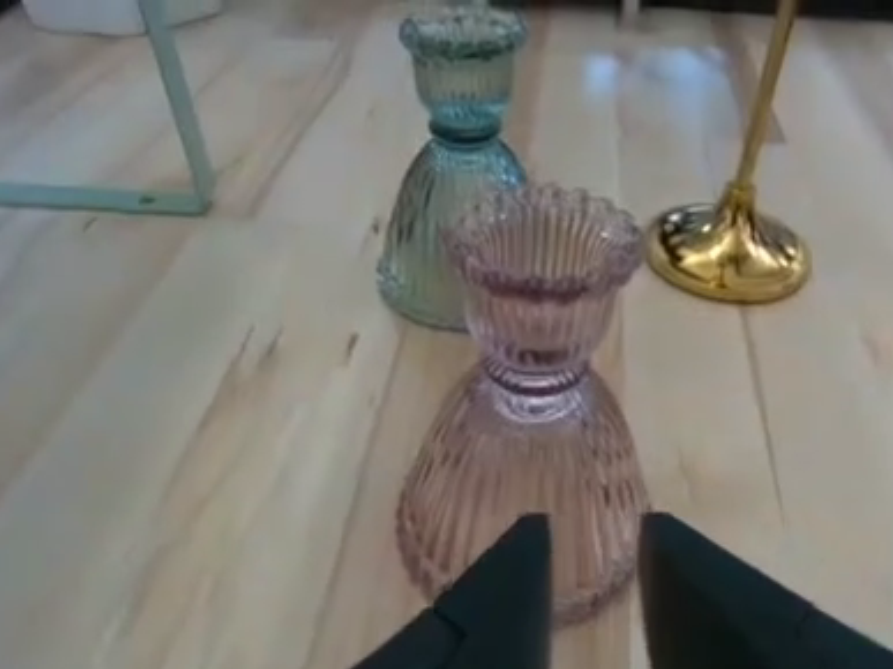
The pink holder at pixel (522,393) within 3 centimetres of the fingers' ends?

No.

